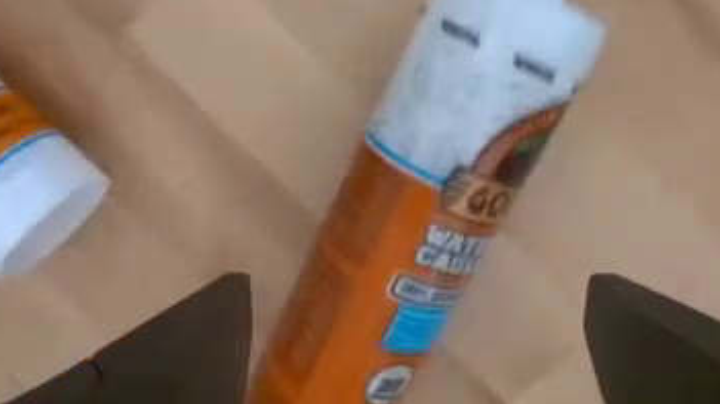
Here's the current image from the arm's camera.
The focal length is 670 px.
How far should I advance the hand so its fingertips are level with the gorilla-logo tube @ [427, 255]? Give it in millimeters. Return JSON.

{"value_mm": 72}

